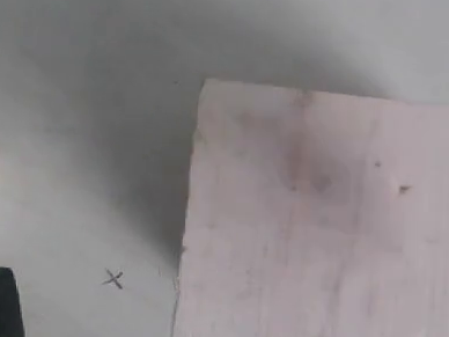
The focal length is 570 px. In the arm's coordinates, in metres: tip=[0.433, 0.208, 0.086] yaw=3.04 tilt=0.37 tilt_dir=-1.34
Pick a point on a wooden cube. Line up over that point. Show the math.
Wooden cube: pixel (335, 229)
Going straight down, the gripper lands at: (251, 275)
Offset right in the image ~ 0.021 m
Offset up in the image ~ 0.012 m
Image right, in the arm's axes = (cos(yaw), sin(yaw)) = (cos(3.04), sin(3.04)) = (-0.995, 0.101)
Image up, in the arm's axes = (-sin(yaw), cos(yaw)) = (-0.101, -0.995)
Move = offset right * image right + offset up * image up = 0.021 * (-0.995, 0.101) + 0.012 * (-0.101, -0.995) = (-0.022, -0.010) m
Target = tip + move = (0.433, 0.208) + (-0.022, -0.010) = (0.411, 0.198) m
Length of the move = sqrt((-0.022)**2 + (-0.010)**2) = 0.024 m
Lined up to begin with (within 0.02 m)? 0.024 >= 0.02, so no
